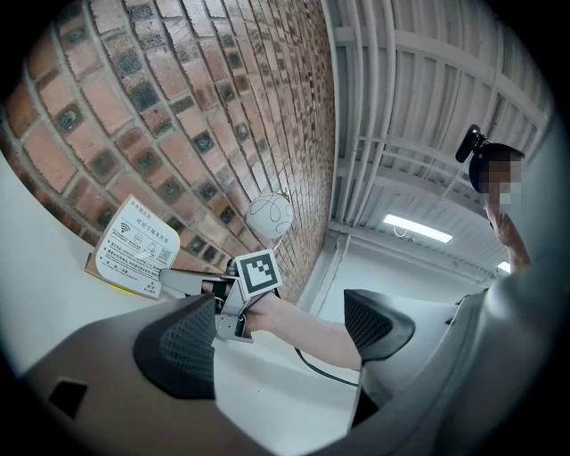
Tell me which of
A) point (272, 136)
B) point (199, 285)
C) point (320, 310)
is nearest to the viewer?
point (199, 285)

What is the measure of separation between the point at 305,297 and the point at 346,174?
2.547 metres

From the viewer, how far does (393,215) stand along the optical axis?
1.639 meters

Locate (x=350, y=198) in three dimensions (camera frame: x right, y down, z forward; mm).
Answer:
(1166, -429, 2096)

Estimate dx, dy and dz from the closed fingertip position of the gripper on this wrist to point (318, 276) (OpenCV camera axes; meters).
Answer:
(0.838, 1.168, 2.780)

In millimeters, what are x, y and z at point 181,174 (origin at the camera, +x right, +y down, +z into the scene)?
(-210, -104, 233)

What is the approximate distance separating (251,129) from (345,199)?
6.758ft

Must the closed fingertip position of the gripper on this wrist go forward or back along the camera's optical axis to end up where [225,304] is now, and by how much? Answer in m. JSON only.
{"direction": "forward", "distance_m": 0.050}

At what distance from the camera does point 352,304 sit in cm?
7.2

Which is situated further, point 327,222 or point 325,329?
point 327,222

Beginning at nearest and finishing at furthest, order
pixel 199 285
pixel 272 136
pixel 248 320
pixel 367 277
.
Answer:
pixel 199 285
pixel 248 320
pixel 272 136
pixel 367 277

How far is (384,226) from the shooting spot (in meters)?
2.598

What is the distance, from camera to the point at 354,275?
8.641ft

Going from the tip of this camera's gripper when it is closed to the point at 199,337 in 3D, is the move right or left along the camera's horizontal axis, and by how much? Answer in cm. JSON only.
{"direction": "left", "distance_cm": 5.4}

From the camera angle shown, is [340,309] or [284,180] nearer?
[284,180]

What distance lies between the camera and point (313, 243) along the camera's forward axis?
1902 millimetres

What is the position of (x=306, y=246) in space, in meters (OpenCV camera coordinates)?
(0.290, 0.262, 1.505)

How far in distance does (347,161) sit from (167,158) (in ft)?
7.527

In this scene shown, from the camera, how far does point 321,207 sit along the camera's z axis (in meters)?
1.554

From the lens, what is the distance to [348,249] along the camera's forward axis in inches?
117.31

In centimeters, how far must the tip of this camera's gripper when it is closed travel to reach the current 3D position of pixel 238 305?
10.7

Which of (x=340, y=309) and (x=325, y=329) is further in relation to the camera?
(x=340, y=309)

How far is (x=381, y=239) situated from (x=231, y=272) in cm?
322.8

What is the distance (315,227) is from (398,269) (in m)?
2.642

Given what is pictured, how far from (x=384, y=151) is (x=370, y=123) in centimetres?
48.8

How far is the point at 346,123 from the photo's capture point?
1.521 metres

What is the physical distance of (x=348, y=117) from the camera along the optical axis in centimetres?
142.0
